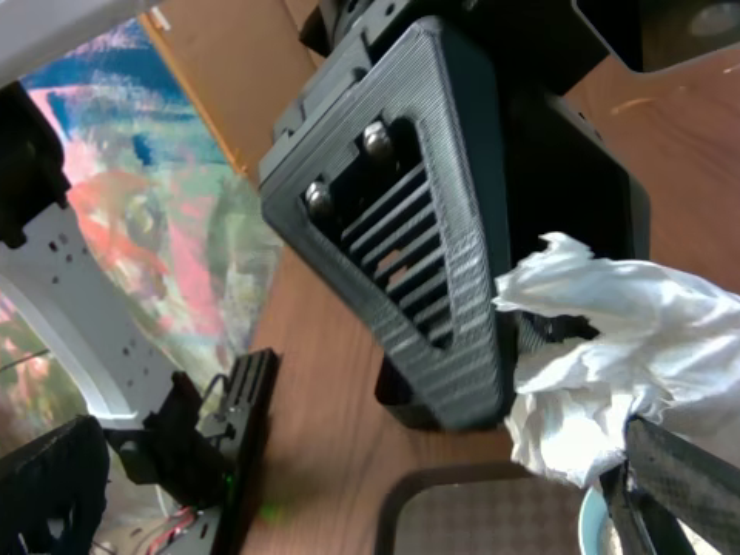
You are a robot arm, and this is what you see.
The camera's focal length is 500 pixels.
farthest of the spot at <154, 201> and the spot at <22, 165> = The spot at <154, 201>
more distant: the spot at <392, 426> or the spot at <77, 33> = The spot at <392, 426>
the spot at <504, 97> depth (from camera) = 13 cm
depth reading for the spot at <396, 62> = 10 cm
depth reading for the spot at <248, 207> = 100 cm
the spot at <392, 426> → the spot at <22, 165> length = 39 cm
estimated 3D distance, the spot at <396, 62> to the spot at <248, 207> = 93 cm
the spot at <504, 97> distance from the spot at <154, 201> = 99 cm
